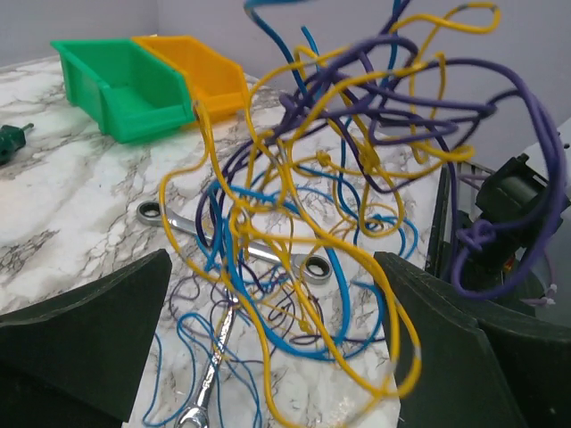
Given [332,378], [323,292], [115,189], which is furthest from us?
[115,189]

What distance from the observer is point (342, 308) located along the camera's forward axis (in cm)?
37.7

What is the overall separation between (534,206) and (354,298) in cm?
22.5

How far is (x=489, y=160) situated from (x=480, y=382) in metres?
0.744

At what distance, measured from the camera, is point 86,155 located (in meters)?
0.451

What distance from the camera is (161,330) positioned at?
0.309 metres

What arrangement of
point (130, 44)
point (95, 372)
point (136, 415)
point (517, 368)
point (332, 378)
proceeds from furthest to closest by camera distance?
point (130, 44) > point (332, 378) > point (136, 415) > point (95, 372) > point (517, 368)

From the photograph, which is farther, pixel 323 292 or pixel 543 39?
pixel 543 39

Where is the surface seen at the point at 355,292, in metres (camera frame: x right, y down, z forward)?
(0.077, 0.085, 0.398)

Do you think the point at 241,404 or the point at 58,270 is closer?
the point at 241,404

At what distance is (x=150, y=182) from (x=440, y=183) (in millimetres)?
493

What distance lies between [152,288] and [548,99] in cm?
73.0

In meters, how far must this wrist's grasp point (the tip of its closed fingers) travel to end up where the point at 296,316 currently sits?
0.222

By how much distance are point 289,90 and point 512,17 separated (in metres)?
0.423

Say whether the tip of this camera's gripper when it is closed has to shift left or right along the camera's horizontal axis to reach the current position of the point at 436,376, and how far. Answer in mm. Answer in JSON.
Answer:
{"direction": "right", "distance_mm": 47}

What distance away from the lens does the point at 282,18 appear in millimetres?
709

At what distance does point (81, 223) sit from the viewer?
0.372 m

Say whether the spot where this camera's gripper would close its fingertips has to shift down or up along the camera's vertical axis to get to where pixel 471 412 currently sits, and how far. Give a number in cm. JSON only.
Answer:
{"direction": "down", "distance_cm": 2.4}

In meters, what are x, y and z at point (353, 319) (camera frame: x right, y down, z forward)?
(0.070, 0.108, 0.370)

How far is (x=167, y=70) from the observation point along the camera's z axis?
0.518m

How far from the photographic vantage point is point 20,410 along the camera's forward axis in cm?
7.0

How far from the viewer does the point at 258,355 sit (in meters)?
0.315

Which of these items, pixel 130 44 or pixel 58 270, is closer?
pixel 58 270

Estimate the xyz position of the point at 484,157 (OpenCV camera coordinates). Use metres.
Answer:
(0.397, -0.123, 0.701)

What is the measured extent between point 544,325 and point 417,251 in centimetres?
42.2

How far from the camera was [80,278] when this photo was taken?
0.325 m

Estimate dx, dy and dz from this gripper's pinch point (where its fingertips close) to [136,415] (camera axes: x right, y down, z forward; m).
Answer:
(-0.107, 0.128, 0.108)
